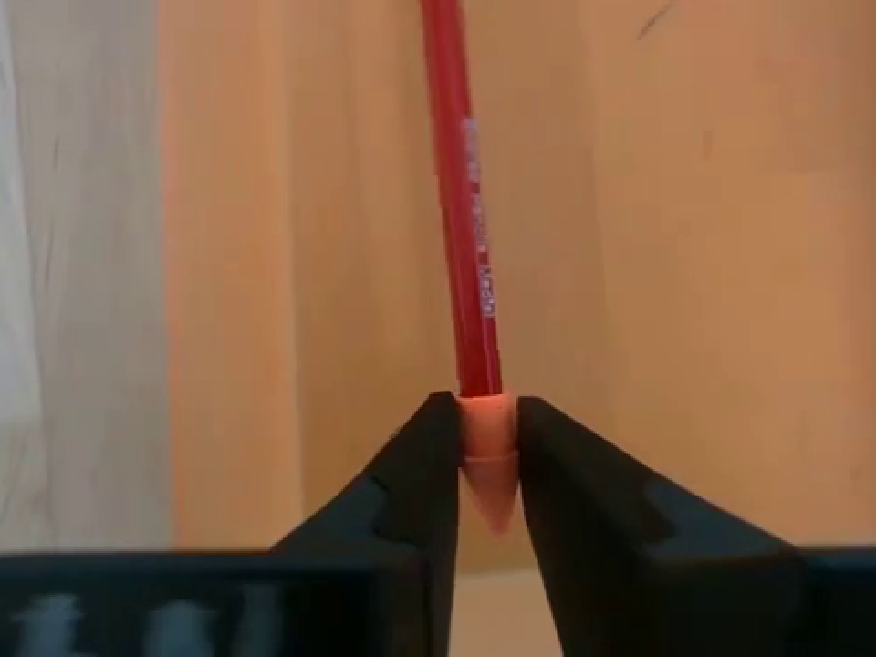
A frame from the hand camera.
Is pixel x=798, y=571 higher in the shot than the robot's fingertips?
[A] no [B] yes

[A] no

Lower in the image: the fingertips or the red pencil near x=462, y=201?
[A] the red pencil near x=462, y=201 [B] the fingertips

[B] the fingertips

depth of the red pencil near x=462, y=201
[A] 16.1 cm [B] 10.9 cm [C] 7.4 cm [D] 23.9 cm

[B] 10.9 cm

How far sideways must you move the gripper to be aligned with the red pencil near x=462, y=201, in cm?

0.4 cm left

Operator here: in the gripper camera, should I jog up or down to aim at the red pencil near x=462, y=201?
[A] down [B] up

[B] up

